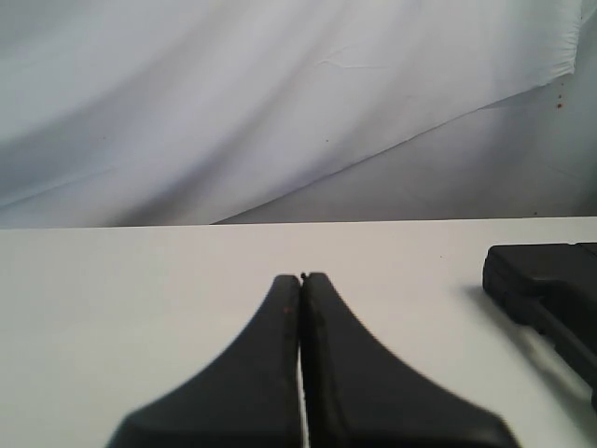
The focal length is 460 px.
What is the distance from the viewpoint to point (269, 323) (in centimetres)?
8.9

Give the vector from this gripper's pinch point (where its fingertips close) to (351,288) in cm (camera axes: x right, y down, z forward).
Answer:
(6.3, 7.0, 42.7)

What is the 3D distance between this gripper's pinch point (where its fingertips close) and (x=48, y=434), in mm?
330

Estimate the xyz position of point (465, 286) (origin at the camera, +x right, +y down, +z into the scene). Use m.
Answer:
(0.205, 0.100, 0.559)

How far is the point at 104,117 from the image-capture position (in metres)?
0.818

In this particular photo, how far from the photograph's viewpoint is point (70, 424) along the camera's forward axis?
359mm

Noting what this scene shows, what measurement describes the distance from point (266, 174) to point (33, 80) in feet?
1.427

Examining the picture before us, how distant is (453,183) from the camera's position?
1060mm

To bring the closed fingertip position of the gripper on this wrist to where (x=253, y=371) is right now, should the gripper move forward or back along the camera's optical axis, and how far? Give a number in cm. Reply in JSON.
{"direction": "back", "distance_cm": 4.9}

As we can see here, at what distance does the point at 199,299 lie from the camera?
1.704 ft

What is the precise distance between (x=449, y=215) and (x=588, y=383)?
0.734 metres

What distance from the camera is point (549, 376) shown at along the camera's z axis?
419mm

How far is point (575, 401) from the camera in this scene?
39.1cm

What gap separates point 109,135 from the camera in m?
0.830

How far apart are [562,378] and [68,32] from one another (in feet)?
2.737

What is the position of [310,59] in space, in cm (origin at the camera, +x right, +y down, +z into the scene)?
(2.5, -27.2, 87.0)

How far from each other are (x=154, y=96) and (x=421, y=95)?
1.736 feet

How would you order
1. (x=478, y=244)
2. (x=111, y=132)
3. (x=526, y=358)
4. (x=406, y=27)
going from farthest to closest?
(x=406, y=27)
(x=111, y=132)
(x=478, y=244)
(x=526, y=358)

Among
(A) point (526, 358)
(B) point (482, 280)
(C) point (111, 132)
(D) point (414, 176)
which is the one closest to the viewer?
(A) point (526, 358)

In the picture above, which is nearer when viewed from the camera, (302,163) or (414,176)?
(302,163)

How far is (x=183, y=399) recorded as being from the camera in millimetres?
62

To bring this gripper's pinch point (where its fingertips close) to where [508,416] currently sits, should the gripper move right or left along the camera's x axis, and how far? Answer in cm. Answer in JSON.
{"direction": "right", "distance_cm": 16.9}

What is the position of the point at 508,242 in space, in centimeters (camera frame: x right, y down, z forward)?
(31.0, 5.7, 67.6)

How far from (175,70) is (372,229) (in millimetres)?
445

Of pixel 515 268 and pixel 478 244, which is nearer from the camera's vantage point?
pixel 515 268

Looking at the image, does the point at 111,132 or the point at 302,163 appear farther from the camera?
the point at 302,163

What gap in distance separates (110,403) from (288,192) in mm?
627
